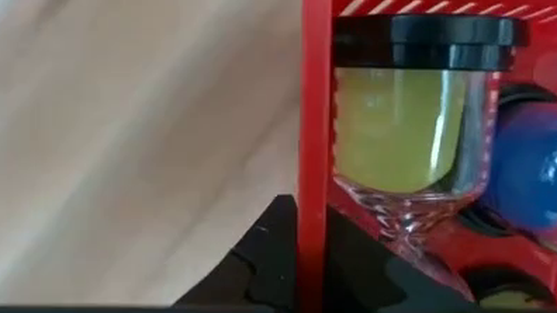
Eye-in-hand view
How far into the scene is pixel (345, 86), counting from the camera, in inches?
About 4.2 inches.
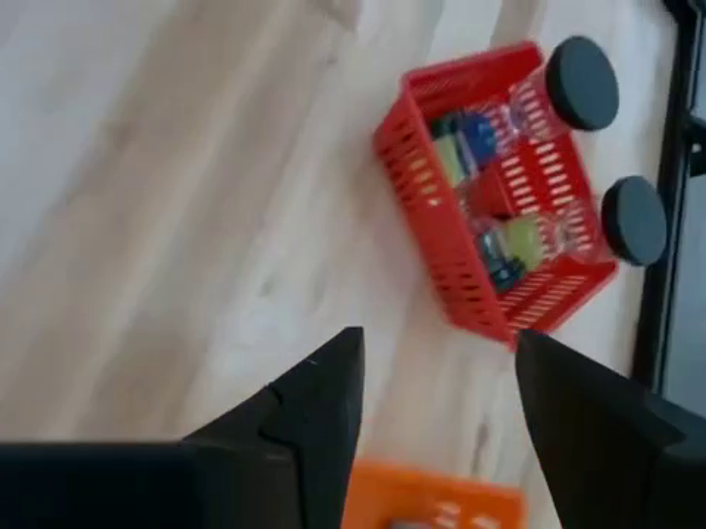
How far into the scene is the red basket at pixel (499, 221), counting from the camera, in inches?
About 11.5 inches.
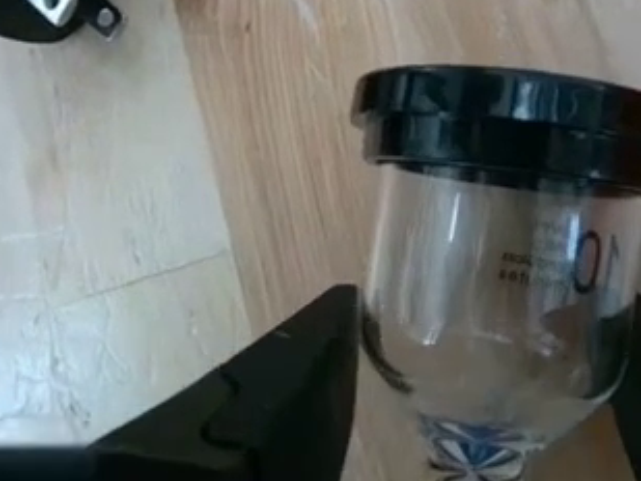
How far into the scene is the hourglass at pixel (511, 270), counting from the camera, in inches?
About 3.2 inches.
